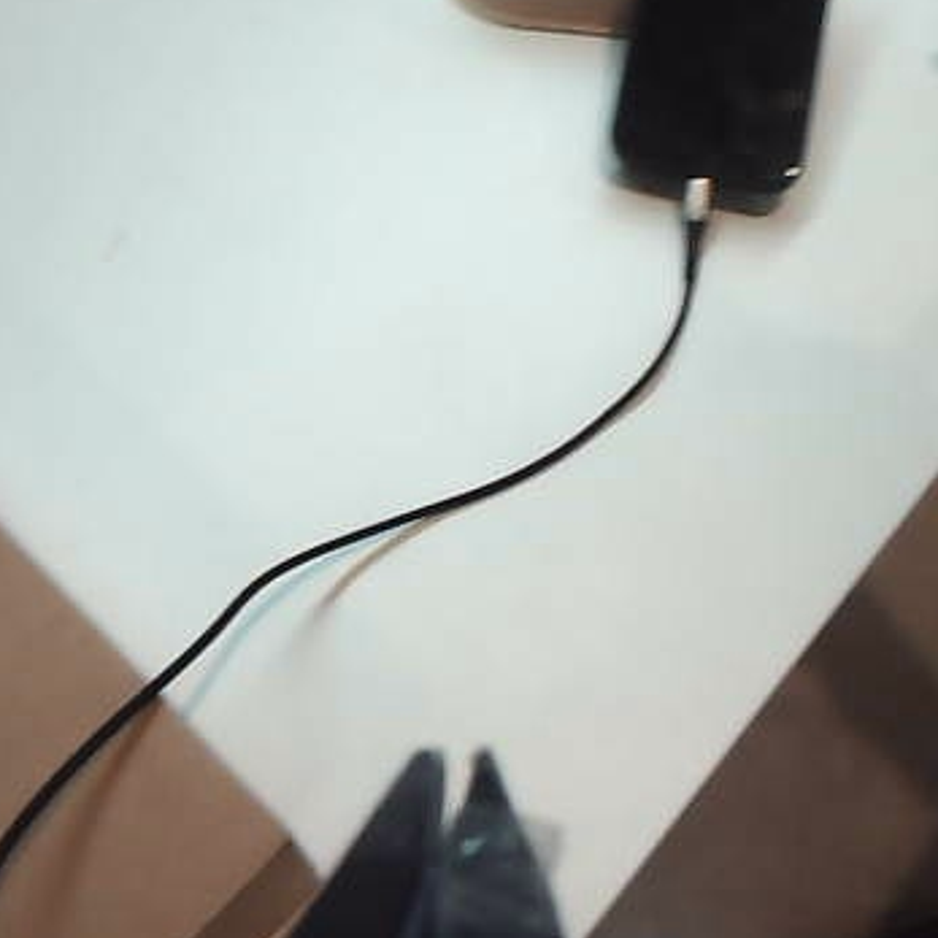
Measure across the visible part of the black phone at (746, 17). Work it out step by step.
Actual span: about 7.9 cm
Endpoints: (636, 0), (820, 29)
Apparent span = sqrt((820 - 636)^2 + (29 - 0)^2) = 186 px
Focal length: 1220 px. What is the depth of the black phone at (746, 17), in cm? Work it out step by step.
Depth = focal length * actual span / apparent span = 1220 * 7.9 / 186 = 51.8 cm
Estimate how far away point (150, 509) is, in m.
0.420
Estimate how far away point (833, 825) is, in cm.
112.3
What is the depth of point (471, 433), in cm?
44.8
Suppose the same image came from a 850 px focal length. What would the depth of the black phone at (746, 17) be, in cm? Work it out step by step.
Depth = focal length * actual span / apparent span = 850 * 7.9 / 186 = 36.1 cm
